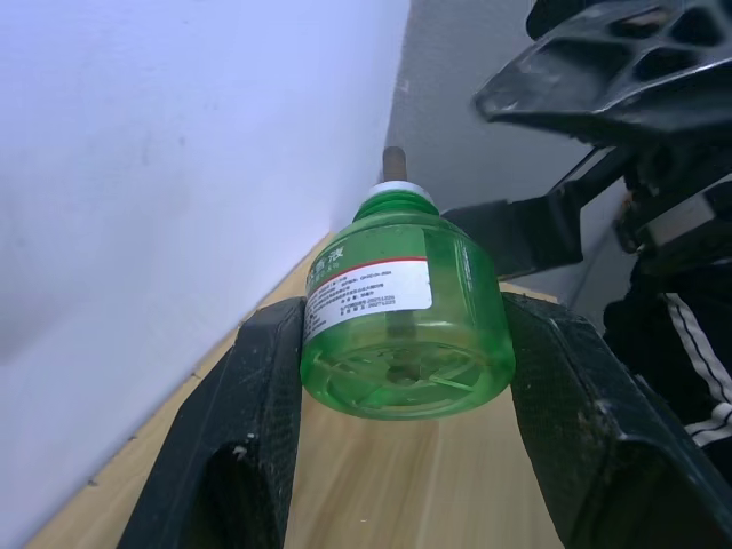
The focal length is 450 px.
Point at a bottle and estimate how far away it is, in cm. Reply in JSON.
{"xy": [407, 340], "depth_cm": 7.4}
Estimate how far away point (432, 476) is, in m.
0.303
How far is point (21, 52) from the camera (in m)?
0.171
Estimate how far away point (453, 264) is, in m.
0.081
